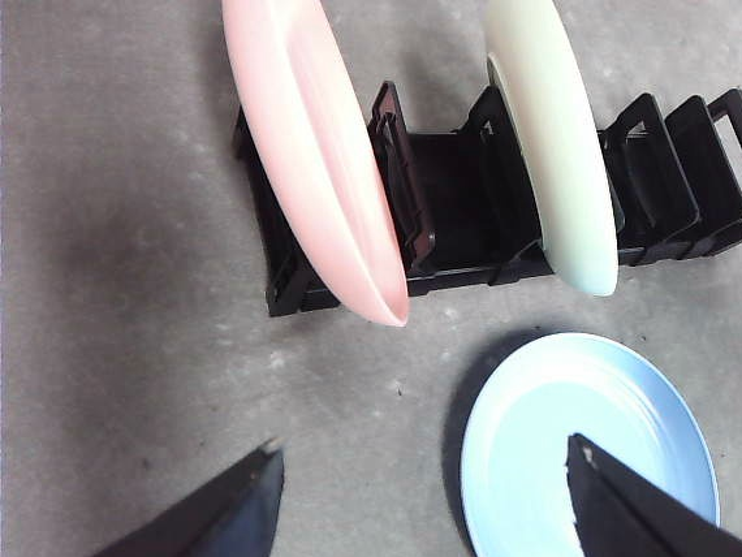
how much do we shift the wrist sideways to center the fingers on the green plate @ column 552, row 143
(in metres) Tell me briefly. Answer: Around 0.060 meters to the right.
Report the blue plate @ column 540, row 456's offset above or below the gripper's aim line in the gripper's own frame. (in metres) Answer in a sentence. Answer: You'd move 0.157 meters down.
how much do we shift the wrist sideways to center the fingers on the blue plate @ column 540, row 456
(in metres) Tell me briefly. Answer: Around 0.075 meters to the right.
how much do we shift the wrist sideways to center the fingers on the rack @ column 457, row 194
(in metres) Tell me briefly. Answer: Around 0.021 meters to the right.
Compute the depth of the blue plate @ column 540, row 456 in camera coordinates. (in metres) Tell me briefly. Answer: Estimated at 0.395 meters.
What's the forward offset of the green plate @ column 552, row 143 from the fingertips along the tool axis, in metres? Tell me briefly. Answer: 0.193 meters in the pointing direction.
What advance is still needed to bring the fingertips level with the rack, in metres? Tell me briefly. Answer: Something like 0.322 meters.
